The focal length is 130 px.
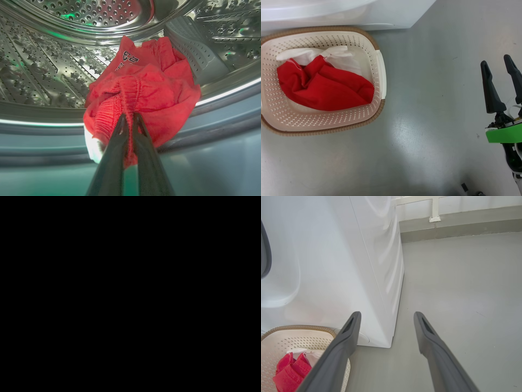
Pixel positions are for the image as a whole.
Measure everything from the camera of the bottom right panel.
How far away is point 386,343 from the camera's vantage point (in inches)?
14.13

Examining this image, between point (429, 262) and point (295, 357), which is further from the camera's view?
point (429, 262)

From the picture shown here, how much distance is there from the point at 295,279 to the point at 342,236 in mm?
152

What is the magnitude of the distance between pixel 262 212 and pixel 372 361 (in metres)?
0.399

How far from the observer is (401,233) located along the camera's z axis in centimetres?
83.2

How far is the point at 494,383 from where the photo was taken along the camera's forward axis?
0.305 m

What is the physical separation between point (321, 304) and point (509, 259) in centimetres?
74.3

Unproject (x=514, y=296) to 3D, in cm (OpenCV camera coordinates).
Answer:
(40.8, 0.7, 45.9)

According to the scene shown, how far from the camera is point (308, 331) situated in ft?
1.147

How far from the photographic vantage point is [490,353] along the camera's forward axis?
0.352 metres

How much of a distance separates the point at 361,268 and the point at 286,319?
0.303m

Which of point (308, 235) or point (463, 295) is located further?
point (463, 295)

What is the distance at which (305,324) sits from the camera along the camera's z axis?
0.351m

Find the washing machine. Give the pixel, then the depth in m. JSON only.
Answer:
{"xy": [331, 264], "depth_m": 0.187}

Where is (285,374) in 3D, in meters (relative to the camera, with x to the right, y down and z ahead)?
(-0.256, 0.194, 0.300)

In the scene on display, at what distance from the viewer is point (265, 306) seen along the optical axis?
31.7 centimetres

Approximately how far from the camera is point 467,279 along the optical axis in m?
0.554

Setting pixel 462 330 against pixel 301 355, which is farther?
pixel 462 330
